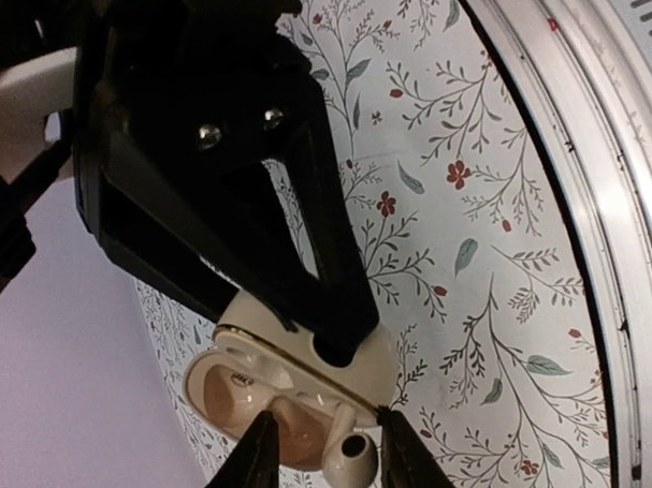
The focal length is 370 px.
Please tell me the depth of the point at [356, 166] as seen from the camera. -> Looks like 295 mm.
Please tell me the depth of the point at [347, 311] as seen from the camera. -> Looks like 92 mm.
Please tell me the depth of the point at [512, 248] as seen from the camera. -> Looks like 223 mm.
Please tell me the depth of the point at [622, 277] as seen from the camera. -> Looks like 176 mm.
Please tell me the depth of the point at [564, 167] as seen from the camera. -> Looks like 193 mm.
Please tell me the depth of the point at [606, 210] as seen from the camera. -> Looks like 179 mm.
